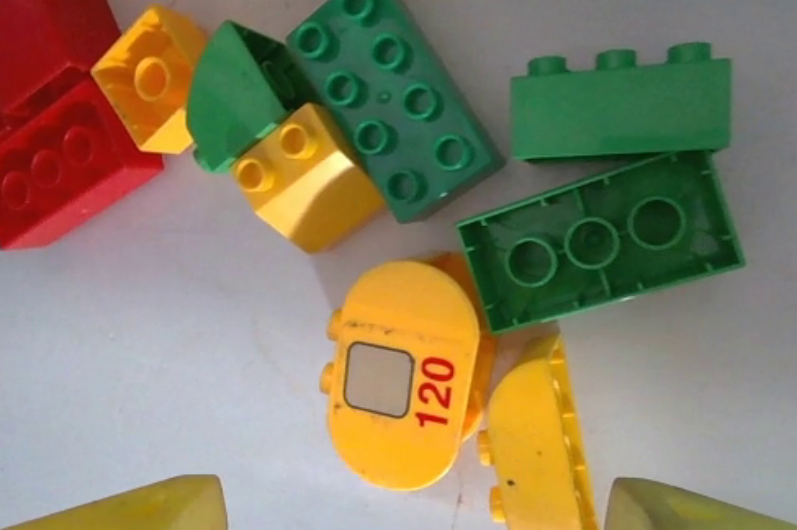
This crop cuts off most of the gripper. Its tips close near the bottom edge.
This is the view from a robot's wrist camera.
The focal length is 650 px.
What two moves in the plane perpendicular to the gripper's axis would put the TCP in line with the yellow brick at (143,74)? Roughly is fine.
It's 8 cm left and 4 cm up in the gripper's frame.

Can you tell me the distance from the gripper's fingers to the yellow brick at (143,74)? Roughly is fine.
The gap is 16 cm.

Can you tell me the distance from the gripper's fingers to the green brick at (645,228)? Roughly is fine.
The gap is 10 cm.

